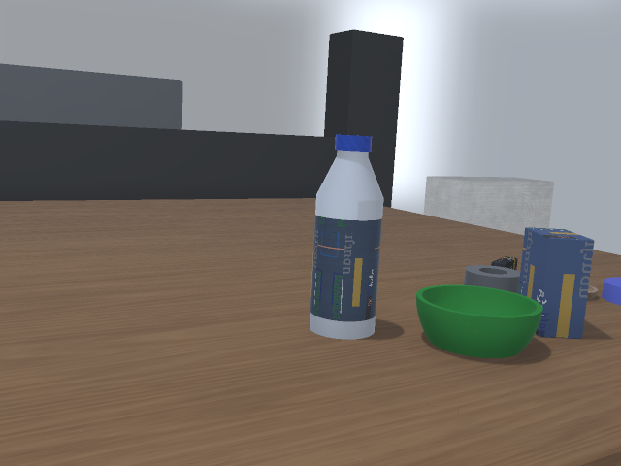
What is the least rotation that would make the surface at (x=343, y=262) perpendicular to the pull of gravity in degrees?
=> 90
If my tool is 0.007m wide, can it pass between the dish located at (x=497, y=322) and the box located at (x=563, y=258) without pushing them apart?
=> Yes
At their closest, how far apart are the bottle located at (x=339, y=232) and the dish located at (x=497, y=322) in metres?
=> 0.033
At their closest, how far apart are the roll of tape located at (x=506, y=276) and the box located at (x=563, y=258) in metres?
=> 0.093
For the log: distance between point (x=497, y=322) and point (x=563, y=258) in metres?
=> 0.111
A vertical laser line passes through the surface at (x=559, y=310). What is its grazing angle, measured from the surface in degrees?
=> 0
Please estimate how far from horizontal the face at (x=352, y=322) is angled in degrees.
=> 89
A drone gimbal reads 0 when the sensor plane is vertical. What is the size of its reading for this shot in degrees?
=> 9
